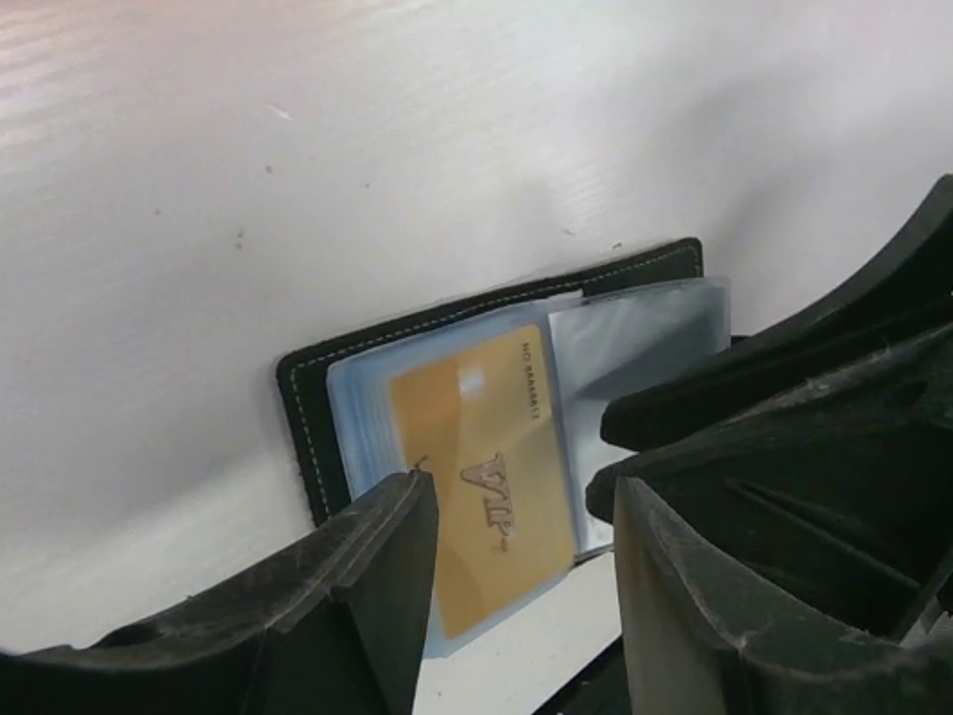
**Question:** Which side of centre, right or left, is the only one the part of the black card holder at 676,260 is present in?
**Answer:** Right

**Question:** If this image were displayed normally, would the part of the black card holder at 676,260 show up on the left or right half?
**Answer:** Right

